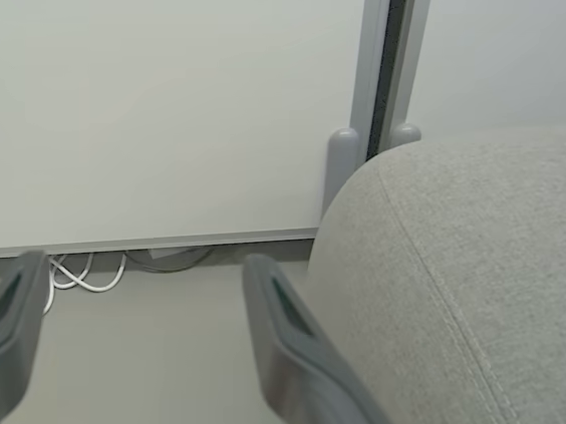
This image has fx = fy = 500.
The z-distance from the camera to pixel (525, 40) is 27.4 in.
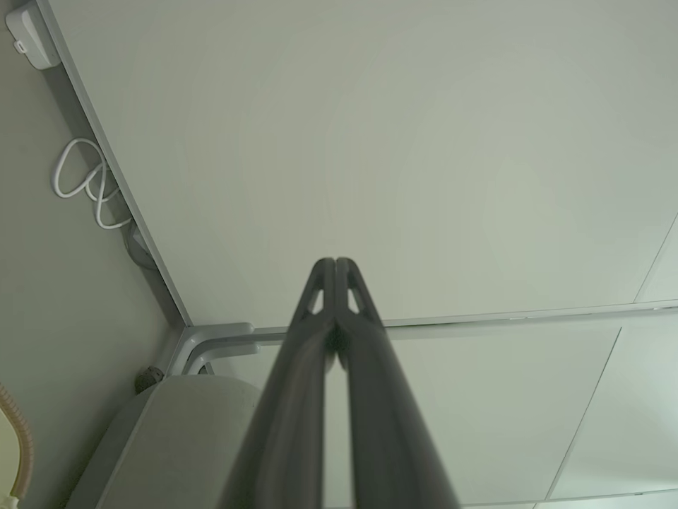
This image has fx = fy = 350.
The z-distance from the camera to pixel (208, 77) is 23.0 in.
